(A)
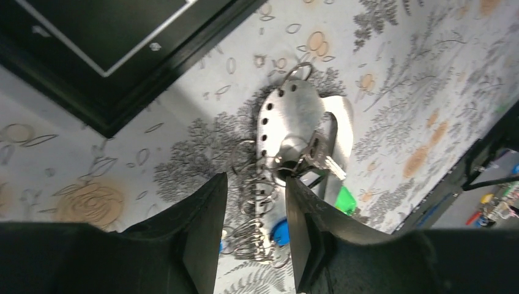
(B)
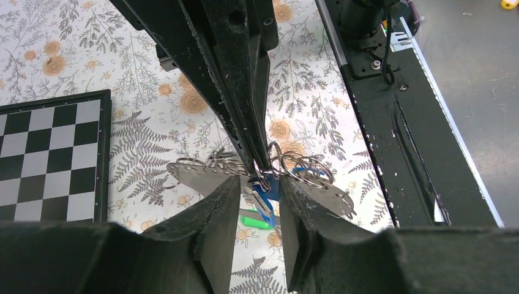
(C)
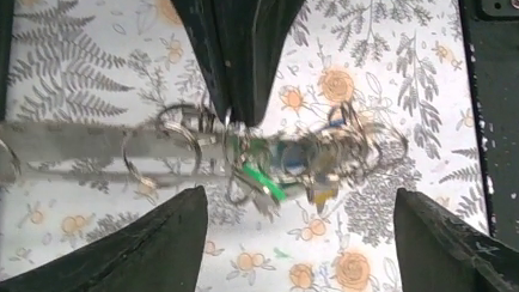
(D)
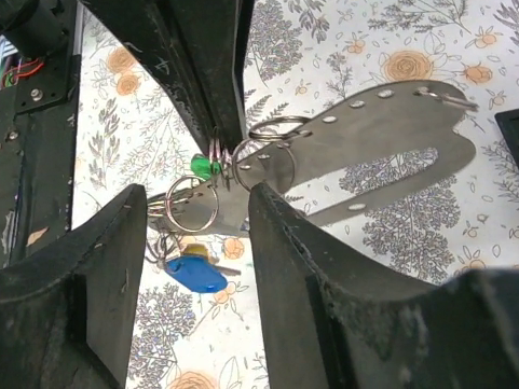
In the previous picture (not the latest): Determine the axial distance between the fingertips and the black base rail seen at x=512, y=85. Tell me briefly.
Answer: 23.8 cm more.
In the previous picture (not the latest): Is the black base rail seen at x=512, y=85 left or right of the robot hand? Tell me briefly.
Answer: Right!
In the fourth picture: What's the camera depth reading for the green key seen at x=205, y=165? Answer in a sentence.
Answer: It's roughly 17.7 cm from the lens.
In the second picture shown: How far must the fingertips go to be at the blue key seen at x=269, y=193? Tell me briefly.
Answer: About 1.4 cm from the blue key seen at x=269, y=193.
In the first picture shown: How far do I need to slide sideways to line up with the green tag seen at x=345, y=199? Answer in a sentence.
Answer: That's 7.9 cm right.
